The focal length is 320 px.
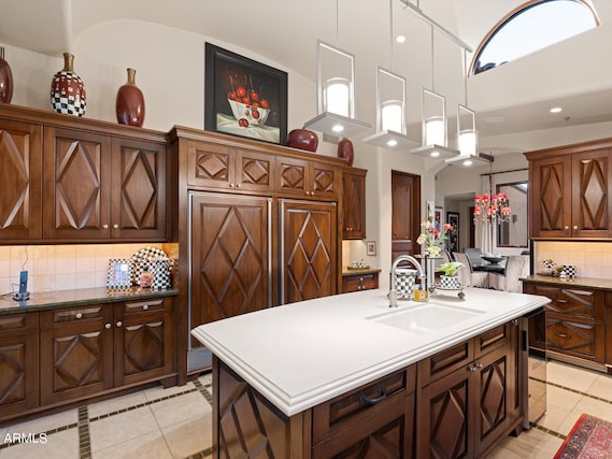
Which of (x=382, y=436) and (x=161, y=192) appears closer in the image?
(x=382, y=436)

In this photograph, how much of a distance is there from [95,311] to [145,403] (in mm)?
878

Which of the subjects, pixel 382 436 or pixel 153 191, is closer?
pixel 382 436

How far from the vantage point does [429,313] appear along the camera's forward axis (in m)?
2.08

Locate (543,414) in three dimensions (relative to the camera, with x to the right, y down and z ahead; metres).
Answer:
(1.82, 1.42, 2.39)

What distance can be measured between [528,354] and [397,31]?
11.3ft

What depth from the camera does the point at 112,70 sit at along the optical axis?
3.20 m

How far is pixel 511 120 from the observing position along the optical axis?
404 centimetres

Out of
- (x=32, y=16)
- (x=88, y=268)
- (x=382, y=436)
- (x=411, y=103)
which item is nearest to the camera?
(x=382, y=436)

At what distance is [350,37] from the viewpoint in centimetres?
371

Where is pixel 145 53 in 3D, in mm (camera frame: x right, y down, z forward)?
(-1669, -1842, 3370)

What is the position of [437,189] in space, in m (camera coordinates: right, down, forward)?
(4.06, -1.23, 9.72)

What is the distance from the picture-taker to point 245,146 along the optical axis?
10.9 ft

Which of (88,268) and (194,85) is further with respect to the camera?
(194,85)

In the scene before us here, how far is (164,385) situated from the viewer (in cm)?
294

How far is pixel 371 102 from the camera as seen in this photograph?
471 cm

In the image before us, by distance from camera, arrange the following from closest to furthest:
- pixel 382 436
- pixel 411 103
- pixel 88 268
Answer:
pixel 382 436 < pixel 88 268 < pixel 411 103

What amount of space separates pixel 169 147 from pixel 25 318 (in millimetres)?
1784

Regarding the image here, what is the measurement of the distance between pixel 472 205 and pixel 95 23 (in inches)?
410

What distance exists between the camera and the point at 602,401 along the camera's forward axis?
2.62 m

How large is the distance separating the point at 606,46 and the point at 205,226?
4.14m

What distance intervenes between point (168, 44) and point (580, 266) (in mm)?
5450

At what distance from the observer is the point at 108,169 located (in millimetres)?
2852
